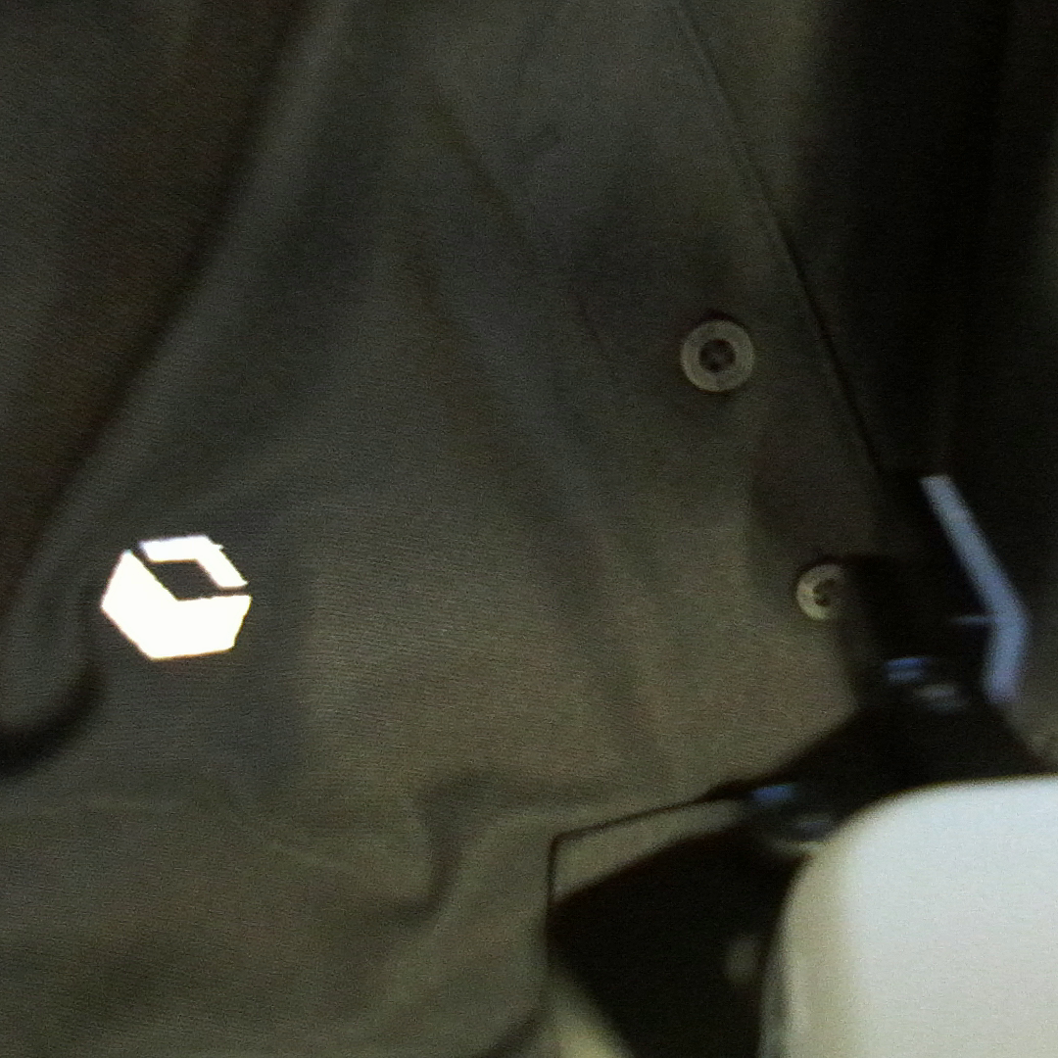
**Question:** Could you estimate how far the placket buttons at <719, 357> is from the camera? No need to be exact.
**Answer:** I'd estimate 17 cm.

